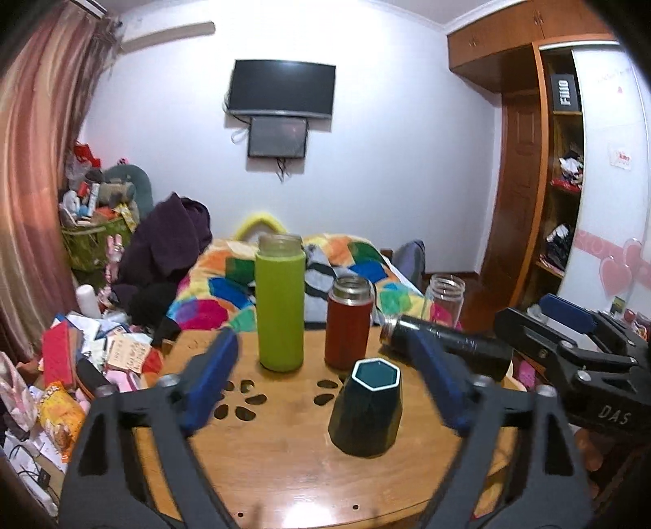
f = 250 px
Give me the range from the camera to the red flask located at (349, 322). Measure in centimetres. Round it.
31 cm
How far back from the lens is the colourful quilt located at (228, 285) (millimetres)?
780 mm
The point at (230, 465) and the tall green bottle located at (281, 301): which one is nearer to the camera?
the point at (230, 465)
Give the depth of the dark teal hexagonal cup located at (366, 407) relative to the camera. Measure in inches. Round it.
7 in
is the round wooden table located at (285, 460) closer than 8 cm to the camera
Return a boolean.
false
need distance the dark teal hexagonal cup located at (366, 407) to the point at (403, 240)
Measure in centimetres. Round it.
205 cm
